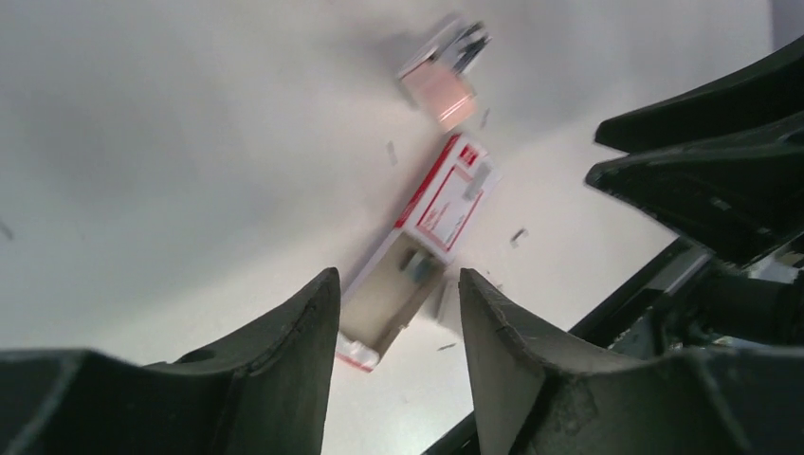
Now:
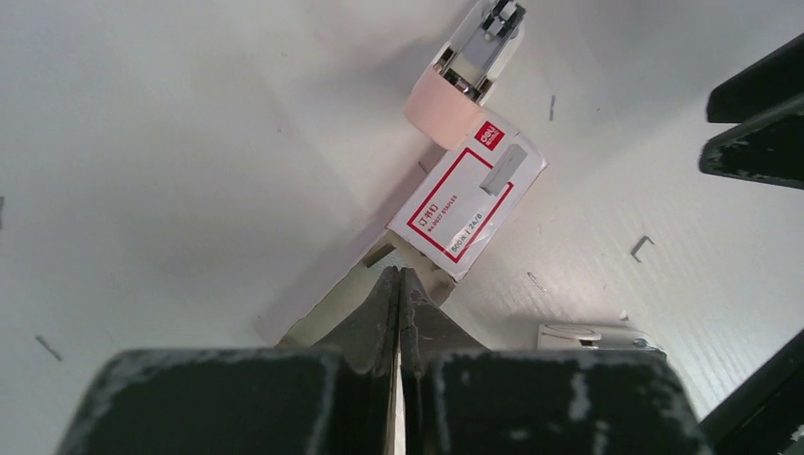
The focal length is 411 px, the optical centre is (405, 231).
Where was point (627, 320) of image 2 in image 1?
[502, 285]
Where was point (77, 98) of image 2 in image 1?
out of view
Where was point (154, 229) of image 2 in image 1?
[151, 130]
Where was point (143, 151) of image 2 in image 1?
[154, 51]
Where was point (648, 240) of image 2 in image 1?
[524, 231]
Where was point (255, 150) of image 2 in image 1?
[261, 83]
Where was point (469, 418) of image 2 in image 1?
on the gripper
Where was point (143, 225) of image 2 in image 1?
[141, 122]
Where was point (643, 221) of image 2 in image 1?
[524, 215]
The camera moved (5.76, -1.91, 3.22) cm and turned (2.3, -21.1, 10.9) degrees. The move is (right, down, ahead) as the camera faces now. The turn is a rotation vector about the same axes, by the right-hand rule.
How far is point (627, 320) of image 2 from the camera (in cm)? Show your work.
In image 1: (502, 285)
Lens distortion: small
Corrected for the turn = (502, 285) rotated by (-2.3, 21.1, -10.9) degrees = (699, 274)
Parallax in x = 699 - 627 = 72 px
Pixels from centre = 699 - 405 = 294 px
Depth = (focal length * move right - pixels from centre * move ahead) / parallax = (411 * 5.76 - 294 * 3.22) / 72 = (2367.36 - 946.68) / 72 = 1420.68 / 72 = 19.7 cm
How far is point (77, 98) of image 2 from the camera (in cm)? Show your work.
In image 1: out of view, so can't triangulate
Estimated depth ~ 15.7 cm
